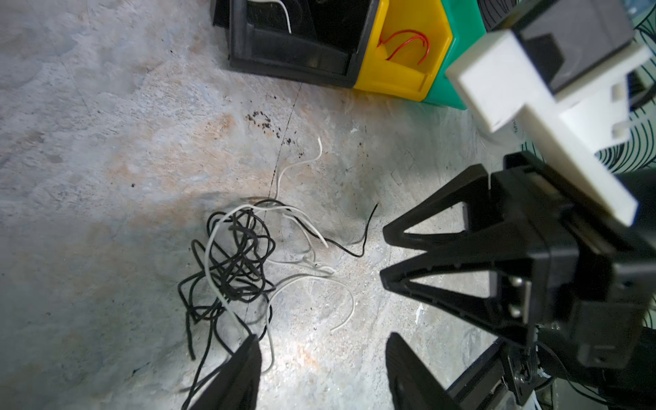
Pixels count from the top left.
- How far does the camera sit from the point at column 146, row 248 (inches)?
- Roughly 5.6 inches.
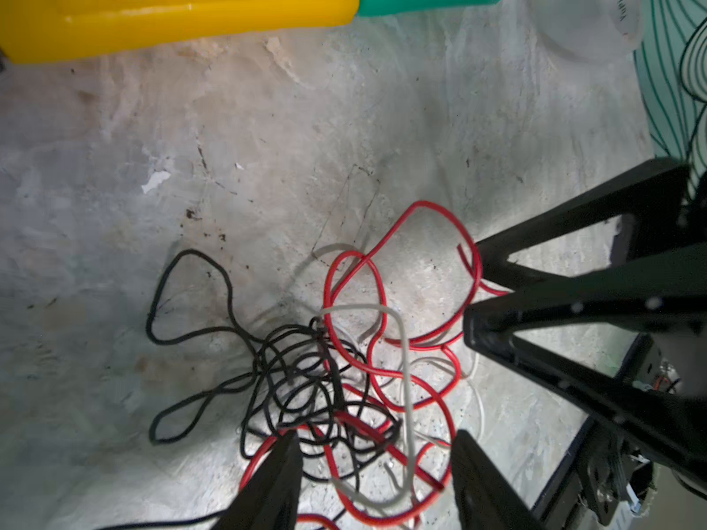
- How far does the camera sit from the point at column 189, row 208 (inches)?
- Roughly 5.1 inches.
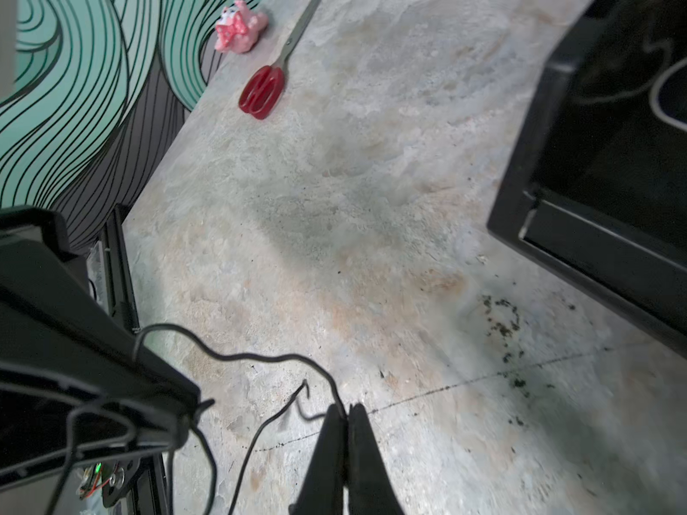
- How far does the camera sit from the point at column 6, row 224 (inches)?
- Roughly 4.3 inches.
